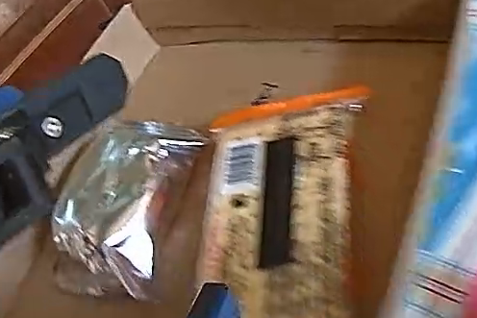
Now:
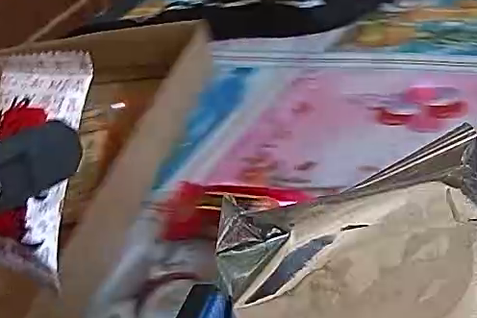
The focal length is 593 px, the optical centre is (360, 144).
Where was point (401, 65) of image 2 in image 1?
out of view
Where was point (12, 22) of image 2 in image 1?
out of view
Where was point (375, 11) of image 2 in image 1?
out of view
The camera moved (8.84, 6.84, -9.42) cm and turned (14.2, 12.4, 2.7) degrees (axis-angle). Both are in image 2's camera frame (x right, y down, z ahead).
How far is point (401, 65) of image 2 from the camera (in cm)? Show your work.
Same point in image 1: out of view, so can't triangulate
Estimated depth ≈ 34.7 cm
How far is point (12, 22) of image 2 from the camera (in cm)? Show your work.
Same point in image 1: out of view, so can't triangulate
Estimated depth ≈ 110.3 cm
